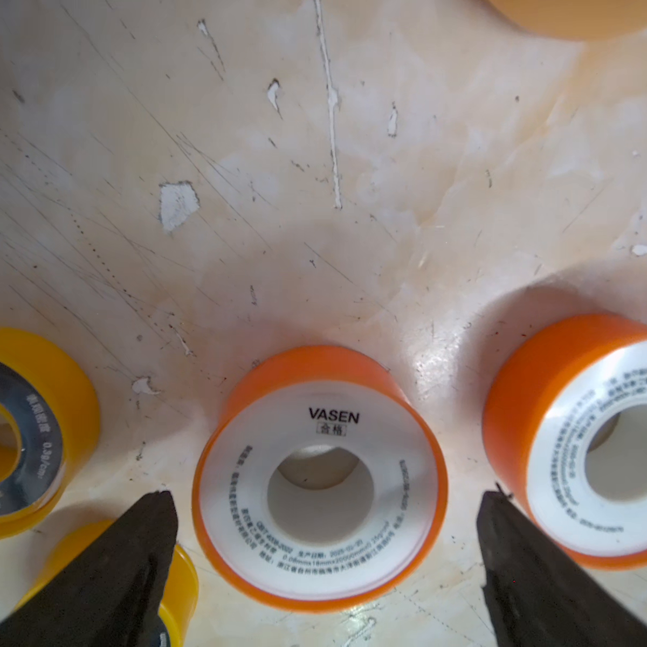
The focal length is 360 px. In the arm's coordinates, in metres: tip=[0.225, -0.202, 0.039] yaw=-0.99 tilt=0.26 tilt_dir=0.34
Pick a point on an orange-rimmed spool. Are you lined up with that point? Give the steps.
Orange-rimmed spool: pixel (311, 553)
Where the gripper would land: (311, 452)
Gap right in the image ≈ 0.000 m
Gap up in the image ≈ -0.017 m
Image right, in the arm's axes = (cos(yaw), sin(yaw)) = (cos(-0.99), sin(-0.99)) = (0.549, -0.836)
Image up, in the arm's axes = (-sin(yaw), cos(yaw)) = (0.836, 0.549)
Move = gap right × image right + gap up × image up = 0.000 × (0.549, -0.836) + (-0.017) × (0.836, 0.549) = (-0.014, -0.009) m
New position = tip + move = (0.225, -0.202) + (-0.014, -0.009) = (0.211, -0.211) m
Distance to move = √((-0.014)² + (-0.009)²) = 0.017 m
Lined up (within 0.02 m)? 0.017 < 0.02, so yes
